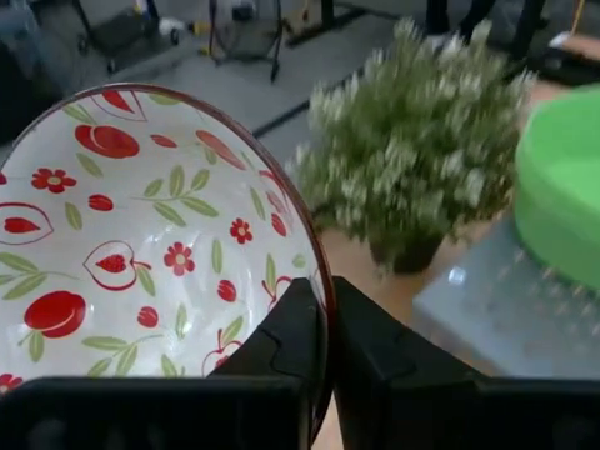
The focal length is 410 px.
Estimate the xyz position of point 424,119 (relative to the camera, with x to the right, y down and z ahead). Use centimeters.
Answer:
(8.2, -7.0, 27.5)

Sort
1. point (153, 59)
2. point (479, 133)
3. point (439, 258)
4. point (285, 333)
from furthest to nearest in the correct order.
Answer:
point (153, 59), point (439, 258), point (479, 133), point (285, 333)

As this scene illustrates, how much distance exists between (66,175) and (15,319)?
5.5 centimetres

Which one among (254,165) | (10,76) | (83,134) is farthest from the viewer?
(10,76)

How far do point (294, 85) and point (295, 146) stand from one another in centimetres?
61.9

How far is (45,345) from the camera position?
0.459 ft

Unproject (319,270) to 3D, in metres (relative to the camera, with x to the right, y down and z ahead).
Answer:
(0.004, 0.011, 0.095)

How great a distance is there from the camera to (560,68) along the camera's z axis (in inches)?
26.34

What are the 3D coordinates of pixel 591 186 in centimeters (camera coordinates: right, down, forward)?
(17.0, -2.2, 24.5)

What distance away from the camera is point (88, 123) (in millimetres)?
131

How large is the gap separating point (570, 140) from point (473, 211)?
6.8 centimetres

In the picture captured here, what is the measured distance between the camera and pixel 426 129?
274mm

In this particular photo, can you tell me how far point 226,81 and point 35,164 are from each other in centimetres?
254.3

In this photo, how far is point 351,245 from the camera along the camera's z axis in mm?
455

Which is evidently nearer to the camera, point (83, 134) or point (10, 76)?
point (83, 134)

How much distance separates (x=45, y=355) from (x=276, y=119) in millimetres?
2126

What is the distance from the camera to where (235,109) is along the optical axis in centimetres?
226.6

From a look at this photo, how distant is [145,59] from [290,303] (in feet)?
10.397

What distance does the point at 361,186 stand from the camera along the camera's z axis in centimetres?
28.6

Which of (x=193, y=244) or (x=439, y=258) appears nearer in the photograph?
(x=193, y=244)

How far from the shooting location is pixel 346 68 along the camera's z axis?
2.534m

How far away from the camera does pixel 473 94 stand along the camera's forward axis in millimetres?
268

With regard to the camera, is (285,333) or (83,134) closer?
(285,333)
